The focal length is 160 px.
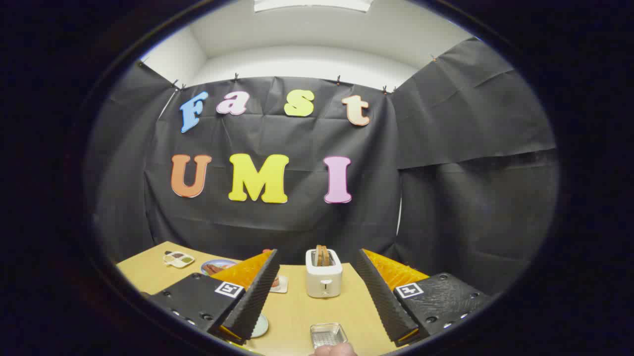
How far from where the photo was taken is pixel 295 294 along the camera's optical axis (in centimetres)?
44.8

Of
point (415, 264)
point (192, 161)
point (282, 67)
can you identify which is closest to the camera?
point (415, 264)

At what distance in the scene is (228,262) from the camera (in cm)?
57.8

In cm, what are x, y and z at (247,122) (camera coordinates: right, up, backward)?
(-46.7, 42.1, -86.5)

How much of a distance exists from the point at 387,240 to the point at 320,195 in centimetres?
54.3

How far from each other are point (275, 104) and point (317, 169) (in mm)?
581

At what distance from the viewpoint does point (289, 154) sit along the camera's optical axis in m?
0.901

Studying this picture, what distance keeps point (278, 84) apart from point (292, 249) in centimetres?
126.8

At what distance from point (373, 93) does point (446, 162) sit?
2.723 ft

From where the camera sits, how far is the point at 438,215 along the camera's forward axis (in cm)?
60.0

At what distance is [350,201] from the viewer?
92.3 cm

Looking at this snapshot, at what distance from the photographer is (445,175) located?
588mm

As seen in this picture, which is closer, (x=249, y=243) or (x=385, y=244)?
(x=249, y=243)

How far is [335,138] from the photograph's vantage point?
961 millimetres

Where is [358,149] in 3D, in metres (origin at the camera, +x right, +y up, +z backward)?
(0.226, 0.223, -0.949)

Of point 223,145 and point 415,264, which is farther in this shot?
point 223,145

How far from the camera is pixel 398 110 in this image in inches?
36.79

